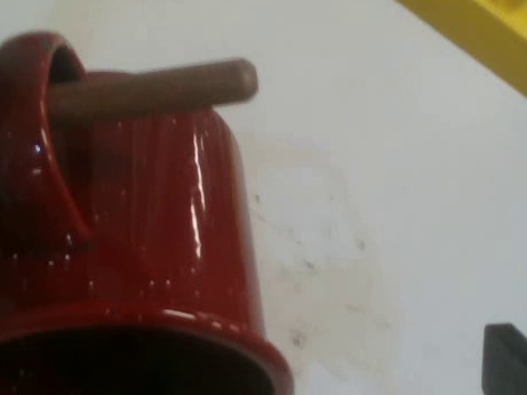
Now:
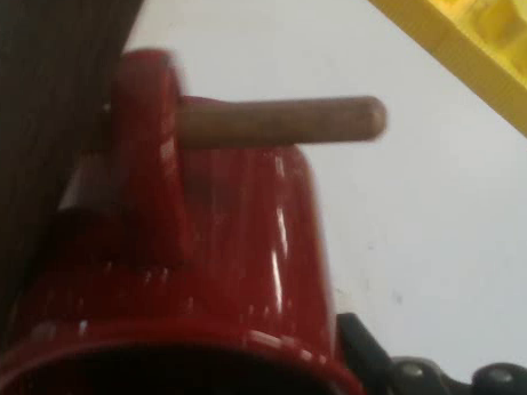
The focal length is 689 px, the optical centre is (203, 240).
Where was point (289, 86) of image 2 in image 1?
[240, 43]
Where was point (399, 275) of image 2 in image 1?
[359, 222]
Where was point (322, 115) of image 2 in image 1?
[196, 82]
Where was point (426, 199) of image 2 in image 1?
[385, 143]
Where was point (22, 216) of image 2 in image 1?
out of view
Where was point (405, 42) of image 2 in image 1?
out of view
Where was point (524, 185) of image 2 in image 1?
[486, 119]
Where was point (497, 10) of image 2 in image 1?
out of view
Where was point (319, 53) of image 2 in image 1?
[270, 6]
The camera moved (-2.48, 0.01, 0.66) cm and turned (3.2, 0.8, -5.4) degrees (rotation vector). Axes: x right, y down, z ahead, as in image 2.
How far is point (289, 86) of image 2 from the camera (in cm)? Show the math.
Same point in image 1: (240, 43)
Lens distortion: small
With the camera's turn undone = (240, 43) rotated by (-3.2, -0.8, 5.4) degrees = (246, 88)
Shift in x = 246 − 289 = -43 px
Pixels from centre = 246 − 203 = 43 px
Depth = (focal length × move right − pixels from centre × move ahead) ÷ shift = (689 × (-2.48) − 43 × 0.66) ÷ (-43) = (-1708.72 − 28.38) ÷ (-43) = -1737.1 ÷ (-43) = 40.4 cm
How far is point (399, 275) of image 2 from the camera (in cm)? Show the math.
Same point in image 1: (359, 222)
Lens distortion: small
With the camera's turn undone = (359, 222) rotated by (-3.2, -0.8, 5.4) degrees = (348, 275)
Shift in x = 348 − 399 = -51 px
Pixels from centre = 348 − 203 = 145 px
Depth = (focal length × move right − pixels from centre × move ahead) ÷ shift = (689 × (-2.48) − 145 × 0.66) ÷ (-51) = (-1708.72 − 95.7) ÷ (-51) = -1804.42 ÷ (-51) = 35.4 cm
